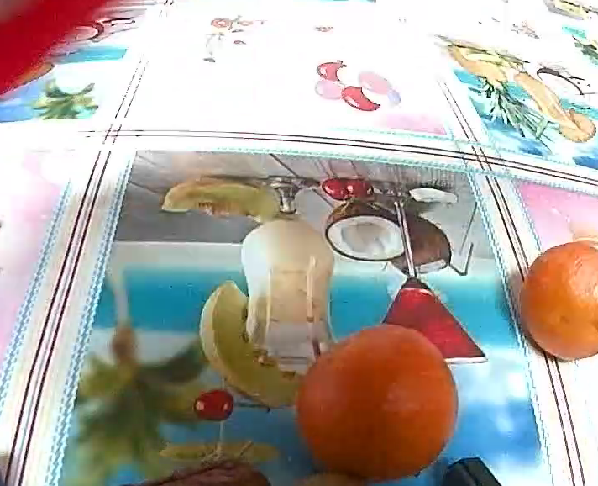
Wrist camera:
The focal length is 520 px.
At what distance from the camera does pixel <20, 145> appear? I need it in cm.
Around 18.0 cm.
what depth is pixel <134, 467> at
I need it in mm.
Around 104 mm.
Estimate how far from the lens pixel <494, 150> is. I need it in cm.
Around 21.1 cm.
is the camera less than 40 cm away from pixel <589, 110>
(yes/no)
Yes.
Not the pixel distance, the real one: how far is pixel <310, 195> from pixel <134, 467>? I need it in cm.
Around 10.3 cm.
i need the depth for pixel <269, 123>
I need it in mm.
Around 201 mm.
